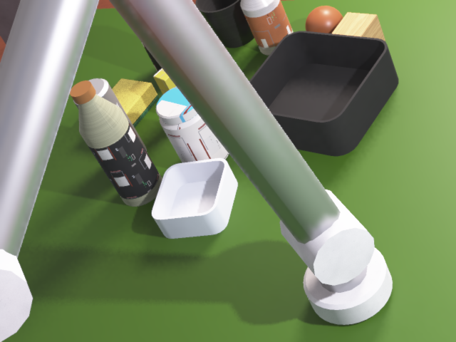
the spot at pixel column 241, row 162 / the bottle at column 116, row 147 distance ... 0.38m
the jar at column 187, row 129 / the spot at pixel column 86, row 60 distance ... 0.44m
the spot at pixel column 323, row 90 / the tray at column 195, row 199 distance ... 0.24m
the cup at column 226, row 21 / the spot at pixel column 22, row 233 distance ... 0.81m
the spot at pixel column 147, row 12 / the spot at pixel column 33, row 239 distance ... 0.66m
